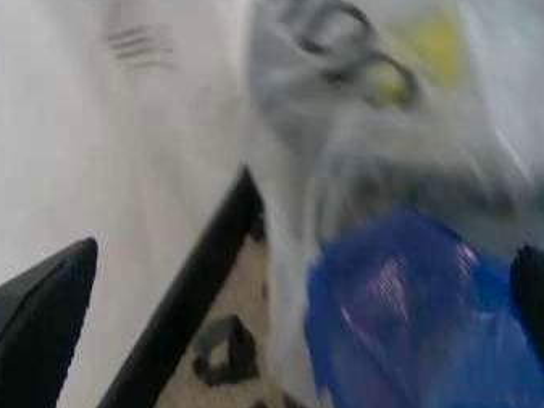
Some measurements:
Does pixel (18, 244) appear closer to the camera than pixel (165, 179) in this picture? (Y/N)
Y
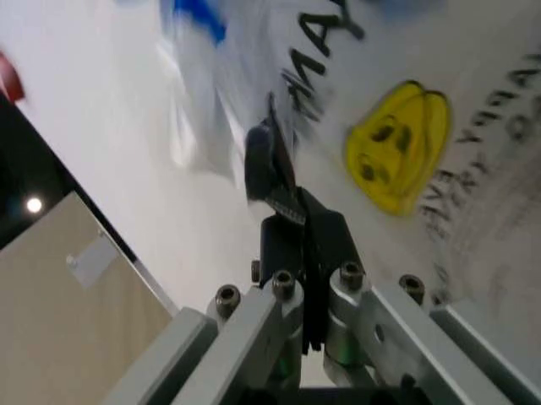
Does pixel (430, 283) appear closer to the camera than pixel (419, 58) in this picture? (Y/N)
N
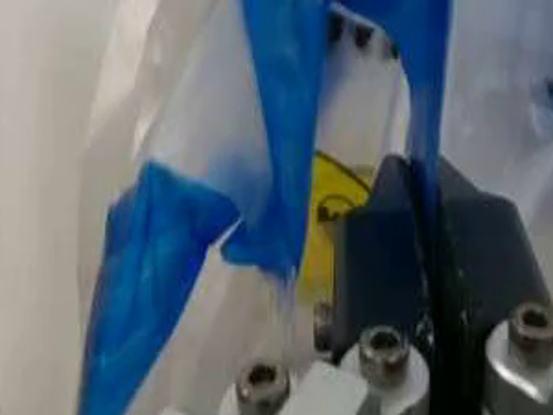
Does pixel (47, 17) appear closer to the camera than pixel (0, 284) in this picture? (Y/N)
Y
